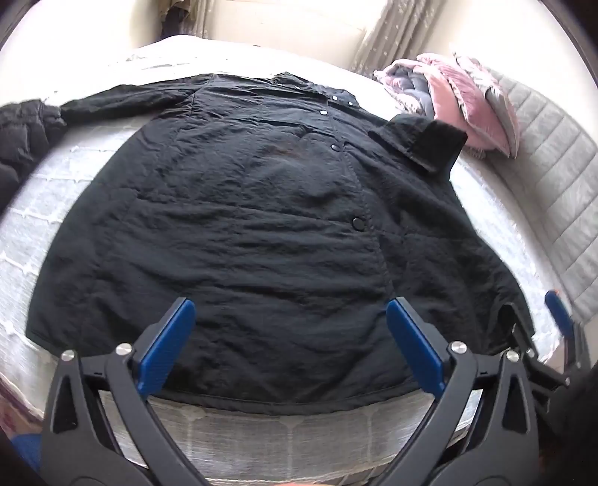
Input: Please report the distance between the lens and the black coat located at <239, 224>.
Output: Estimated at 22.8 cm.
Input: 29 cm: is the point at <351, 354> farther than that from the camera?
Output: no
Input: As seen in the photo, which lies farther from the camera: the point at <284, 167> or the point at <156, 206>?
Output: That would be the point at <284, 167>.
Input: Tell me the distance from the camera to the point at <144, 224>.
Output: The camera is 19.8 cm from the point at <144, 224>.
Input: How far is it from the black coat located at <239, 224> over to the point at <366, 370>?
Output: The distance is about 17.8 cm.
Input: distance between the point at <156, 206> and the point at <144, 224>?
Output: roughly 2.5 cm
Input: Please report the distance between the lens and the point at <407, 121>.
Output: Maybe 46.1 cm.
